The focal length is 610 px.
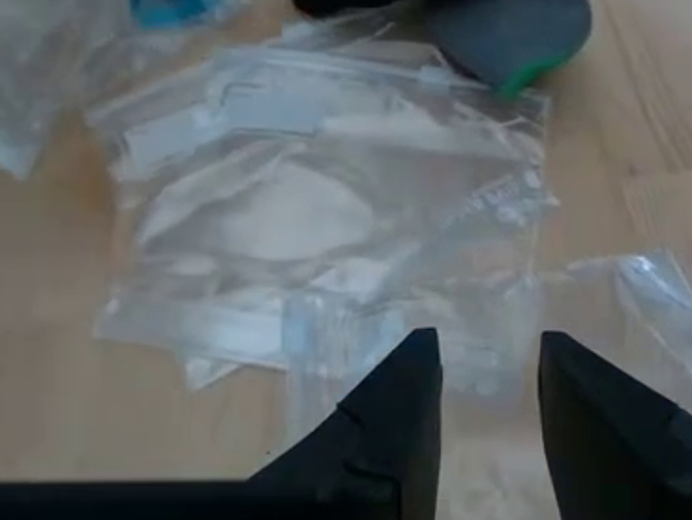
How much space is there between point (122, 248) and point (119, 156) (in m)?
0.05

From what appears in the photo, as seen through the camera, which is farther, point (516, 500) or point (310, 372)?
point (310, 372)

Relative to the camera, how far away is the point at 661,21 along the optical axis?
0.29 m

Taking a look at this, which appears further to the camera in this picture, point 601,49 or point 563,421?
point 601,49

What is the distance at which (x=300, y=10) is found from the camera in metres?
0.32

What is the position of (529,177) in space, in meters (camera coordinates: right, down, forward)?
(0.080, -0.036, 0.256)

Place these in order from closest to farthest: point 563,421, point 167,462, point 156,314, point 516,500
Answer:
point 563,421 → point 516,500 → point 167,462 → point 156,314

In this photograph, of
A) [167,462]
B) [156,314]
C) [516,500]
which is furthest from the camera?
[156,314]

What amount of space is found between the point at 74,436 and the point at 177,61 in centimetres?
18.3

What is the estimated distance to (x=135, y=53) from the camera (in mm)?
321

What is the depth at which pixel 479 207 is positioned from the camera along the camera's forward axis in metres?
0.25

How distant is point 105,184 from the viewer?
28.2cm

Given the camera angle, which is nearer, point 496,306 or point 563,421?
point 563,421

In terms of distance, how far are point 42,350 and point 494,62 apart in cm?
21.4

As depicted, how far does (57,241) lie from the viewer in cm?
27.1

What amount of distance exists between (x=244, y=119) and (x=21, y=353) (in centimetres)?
13.2

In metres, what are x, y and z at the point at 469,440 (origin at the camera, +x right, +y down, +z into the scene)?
(0.043, 0.062, 0.209)

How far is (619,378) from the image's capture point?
0.08 metres

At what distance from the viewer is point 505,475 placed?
0.20 metres

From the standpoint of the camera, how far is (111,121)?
11.78 inches

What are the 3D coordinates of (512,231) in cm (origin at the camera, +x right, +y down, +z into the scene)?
(6.9, -1.2, 24.5)

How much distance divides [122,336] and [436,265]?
123mm

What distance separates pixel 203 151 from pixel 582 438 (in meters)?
0.24
